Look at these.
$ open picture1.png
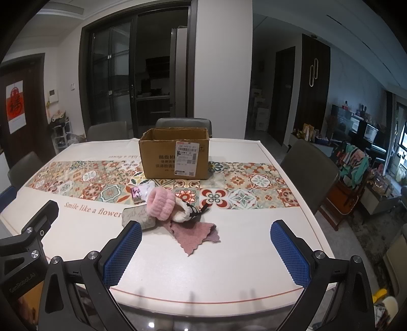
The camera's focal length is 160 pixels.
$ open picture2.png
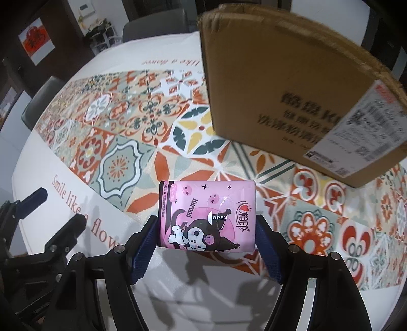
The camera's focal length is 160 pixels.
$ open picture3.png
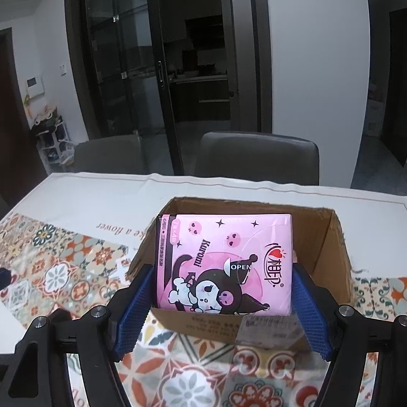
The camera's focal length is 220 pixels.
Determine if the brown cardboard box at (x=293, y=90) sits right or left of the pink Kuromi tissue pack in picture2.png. Right.
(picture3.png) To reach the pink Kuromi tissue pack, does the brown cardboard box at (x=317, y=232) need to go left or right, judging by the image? Left.
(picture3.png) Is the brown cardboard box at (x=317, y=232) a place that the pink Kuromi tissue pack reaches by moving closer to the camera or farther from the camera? Farther.
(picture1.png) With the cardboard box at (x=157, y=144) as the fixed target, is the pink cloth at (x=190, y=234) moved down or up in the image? Up.
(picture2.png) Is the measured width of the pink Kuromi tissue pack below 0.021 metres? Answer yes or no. No.
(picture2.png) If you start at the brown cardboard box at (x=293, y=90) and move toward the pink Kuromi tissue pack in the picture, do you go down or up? Down.
